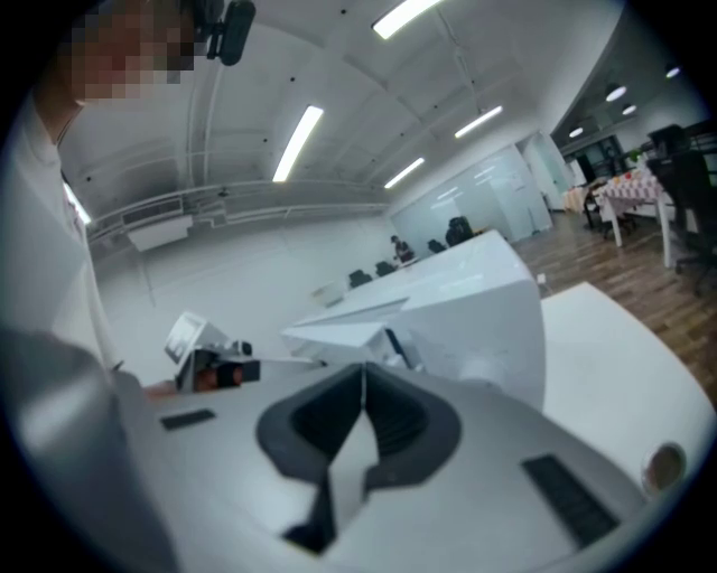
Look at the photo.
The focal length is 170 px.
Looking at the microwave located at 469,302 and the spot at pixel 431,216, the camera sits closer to the microwave located at 469,302.
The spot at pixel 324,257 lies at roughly 12.6 ft from the camera.
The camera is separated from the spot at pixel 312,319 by 1.1 ft.
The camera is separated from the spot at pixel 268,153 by 7.9 ft.
